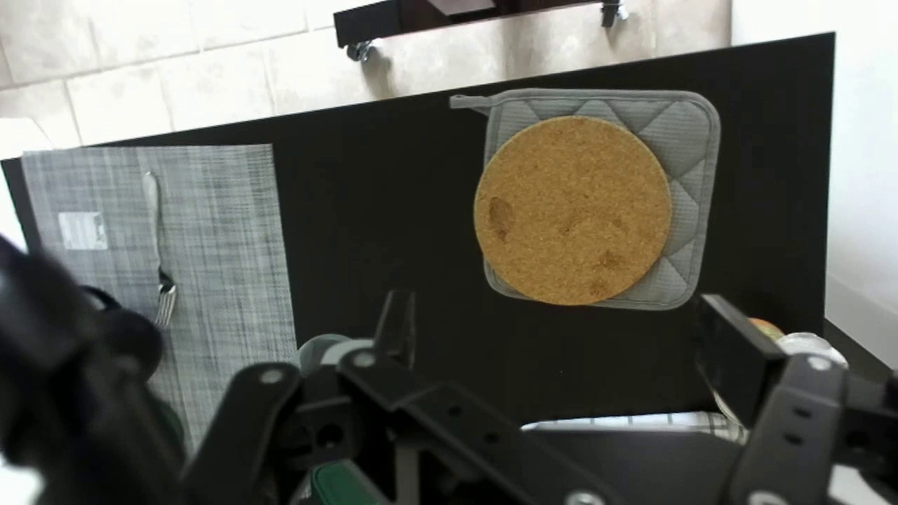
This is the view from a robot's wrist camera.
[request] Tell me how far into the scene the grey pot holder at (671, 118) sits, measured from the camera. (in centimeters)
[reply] 45 cm.
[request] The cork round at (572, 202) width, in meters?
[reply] 0.18 m.
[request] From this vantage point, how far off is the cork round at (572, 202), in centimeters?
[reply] 48 cm.
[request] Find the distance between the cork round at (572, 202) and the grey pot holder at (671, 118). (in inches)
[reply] 4 in.
